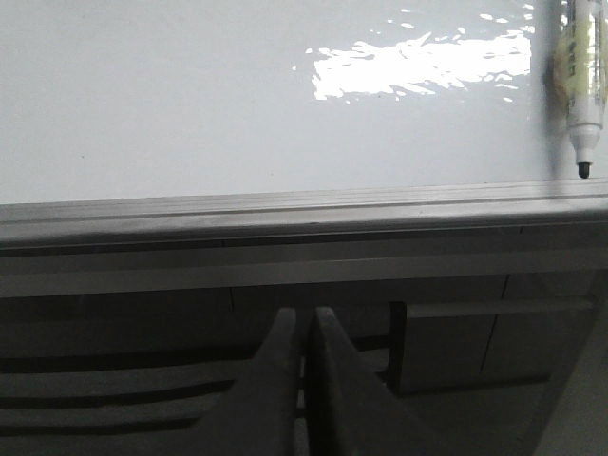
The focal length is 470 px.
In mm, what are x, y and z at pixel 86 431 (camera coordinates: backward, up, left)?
(-411, -194, 189)

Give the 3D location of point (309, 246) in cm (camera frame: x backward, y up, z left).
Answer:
(-24.7, -2.0, -0.3)

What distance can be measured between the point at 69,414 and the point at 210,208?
27.2 centimetres

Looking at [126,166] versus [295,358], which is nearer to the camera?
[295,358]

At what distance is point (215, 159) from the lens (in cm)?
24.8

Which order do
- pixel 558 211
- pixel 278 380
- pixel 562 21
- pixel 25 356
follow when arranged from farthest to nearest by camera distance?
pixel 25 356, pixel 562 21, pixel 558 211, pixel 278 380

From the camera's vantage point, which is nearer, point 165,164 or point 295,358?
point 295,358

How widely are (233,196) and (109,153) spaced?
0.069 meters

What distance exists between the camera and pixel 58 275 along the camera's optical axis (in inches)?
10.08

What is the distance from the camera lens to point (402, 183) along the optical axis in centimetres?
24.5

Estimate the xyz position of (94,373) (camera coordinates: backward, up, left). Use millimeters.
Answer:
(-365, -127, 162)

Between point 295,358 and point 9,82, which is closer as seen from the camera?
point 295,358

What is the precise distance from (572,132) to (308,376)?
0.204 m

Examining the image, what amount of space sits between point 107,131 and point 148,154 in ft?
0.083

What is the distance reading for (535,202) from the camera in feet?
0.784

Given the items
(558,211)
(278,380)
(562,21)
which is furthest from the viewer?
(562,21)

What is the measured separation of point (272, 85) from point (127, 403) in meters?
0.293

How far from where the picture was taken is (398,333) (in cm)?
35.9

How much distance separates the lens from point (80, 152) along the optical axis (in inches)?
9.78

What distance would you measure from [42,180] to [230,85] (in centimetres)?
11.0

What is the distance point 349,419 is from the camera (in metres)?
0.069

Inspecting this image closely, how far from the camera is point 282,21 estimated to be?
259 mm

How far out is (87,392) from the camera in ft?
1.239
